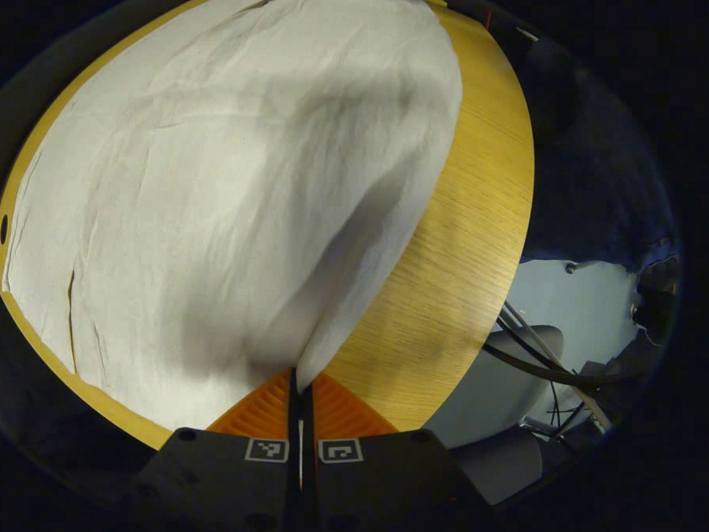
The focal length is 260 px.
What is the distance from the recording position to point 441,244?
14.6cm

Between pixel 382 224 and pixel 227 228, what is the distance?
0.286ft

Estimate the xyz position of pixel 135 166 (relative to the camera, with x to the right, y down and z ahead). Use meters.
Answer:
(-0.145, -0.081, 0.111)

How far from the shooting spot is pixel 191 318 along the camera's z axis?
13.0 cm

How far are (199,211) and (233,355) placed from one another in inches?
4.12

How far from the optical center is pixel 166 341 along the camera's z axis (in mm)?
129

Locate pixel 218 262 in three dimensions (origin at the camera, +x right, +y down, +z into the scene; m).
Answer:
(-0.077, -0.002, 0.129)

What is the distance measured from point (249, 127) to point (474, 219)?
0.499 ft

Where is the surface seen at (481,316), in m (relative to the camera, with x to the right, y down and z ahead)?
(0.089, 0.038, 0.155)

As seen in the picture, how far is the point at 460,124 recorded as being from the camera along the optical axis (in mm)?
138

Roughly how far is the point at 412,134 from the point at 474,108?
0.239ft

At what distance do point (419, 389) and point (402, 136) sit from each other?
0.19 meters

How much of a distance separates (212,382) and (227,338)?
1.75 inches

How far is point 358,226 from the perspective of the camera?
5.38 inches

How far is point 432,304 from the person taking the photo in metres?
0.15

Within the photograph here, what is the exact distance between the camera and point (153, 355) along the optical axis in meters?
0.13

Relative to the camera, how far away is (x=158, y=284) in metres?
0.12

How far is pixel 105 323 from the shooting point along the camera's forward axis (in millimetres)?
119
